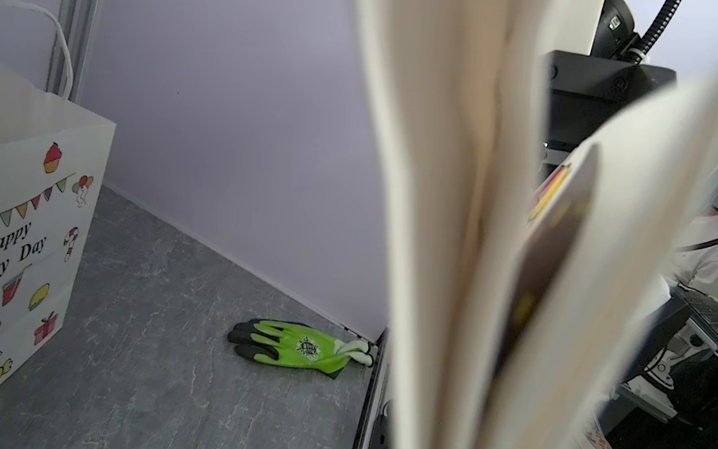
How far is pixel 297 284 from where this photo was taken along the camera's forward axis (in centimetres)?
81.1

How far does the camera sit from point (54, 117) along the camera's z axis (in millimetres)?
421

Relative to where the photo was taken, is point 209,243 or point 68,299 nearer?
point 68,299

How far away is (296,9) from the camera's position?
0.676 meters

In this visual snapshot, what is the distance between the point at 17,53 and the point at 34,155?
1.506 feet

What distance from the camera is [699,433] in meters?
1.559

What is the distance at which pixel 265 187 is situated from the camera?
0.769 m

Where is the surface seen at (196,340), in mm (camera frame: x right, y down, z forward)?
(-229, 157, 621)

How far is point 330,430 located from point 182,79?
587 mm

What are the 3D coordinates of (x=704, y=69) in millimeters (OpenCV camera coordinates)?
(523, -220, 590)

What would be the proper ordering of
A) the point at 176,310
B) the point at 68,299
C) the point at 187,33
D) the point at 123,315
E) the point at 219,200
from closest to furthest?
the point at 68,299, the point at 123,315, the point at 176,310, the point at 187,33, the point at 219,200

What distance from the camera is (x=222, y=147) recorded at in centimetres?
76.6

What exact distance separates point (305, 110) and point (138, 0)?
0.315 metres

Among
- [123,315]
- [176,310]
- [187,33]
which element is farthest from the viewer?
[187,33]

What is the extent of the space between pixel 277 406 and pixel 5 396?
293 millimetres

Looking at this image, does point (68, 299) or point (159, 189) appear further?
point (159, 189)

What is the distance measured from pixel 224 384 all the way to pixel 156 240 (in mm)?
289

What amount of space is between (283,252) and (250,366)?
0.224m

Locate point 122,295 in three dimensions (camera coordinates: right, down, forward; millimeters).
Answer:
(-330, 95, 624)

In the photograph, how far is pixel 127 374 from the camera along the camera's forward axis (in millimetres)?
534

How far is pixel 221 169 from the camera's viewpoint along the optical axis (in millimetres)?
777

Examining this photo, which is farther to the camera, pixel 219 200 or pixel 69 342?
pixel 219 200

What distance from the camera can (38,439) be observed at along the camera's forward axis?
44.1cm
